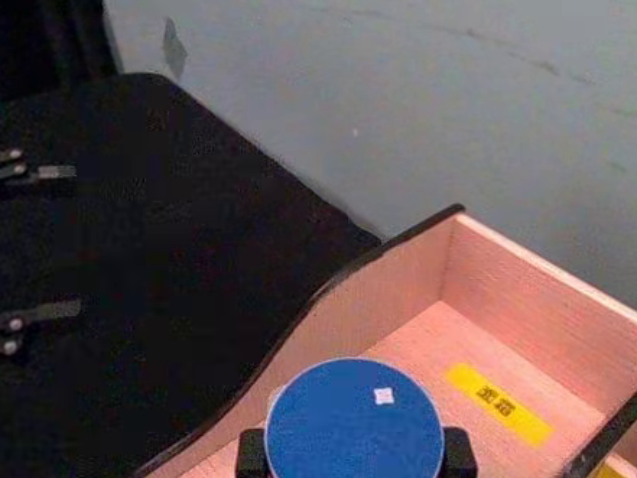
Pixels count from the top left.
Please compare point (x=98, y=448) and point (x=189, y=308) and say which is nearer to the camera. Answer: Closer: point (x=98, y=448)
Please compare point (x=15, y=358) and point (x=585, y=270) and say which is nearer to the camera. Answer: Closer: point (x=15, y=358)
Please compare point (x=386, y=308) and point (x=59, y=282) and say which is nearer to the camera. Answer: Closer: point (x=386, y=308)
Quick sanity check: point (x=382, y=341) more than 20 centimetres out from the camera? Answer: yep
